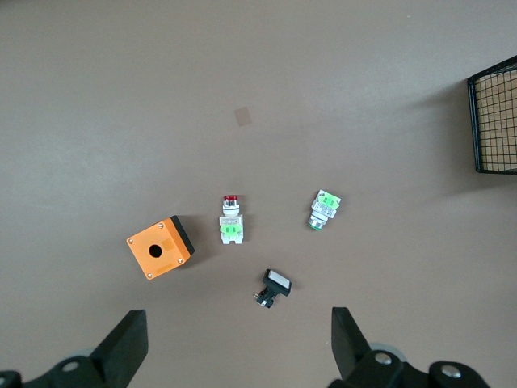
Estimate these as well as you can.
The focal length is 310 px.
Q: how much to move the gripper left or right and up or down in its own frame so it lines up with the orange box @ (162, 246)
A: Left: 14.8 centimeters, down: 4.7 centimeters
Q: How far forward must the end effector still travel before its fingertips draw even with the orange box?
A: 33.5 centimeters
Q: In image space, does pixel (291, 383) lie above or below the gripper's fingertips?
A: Below
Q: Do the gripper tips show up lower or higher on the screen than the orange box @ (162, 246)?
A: Lower
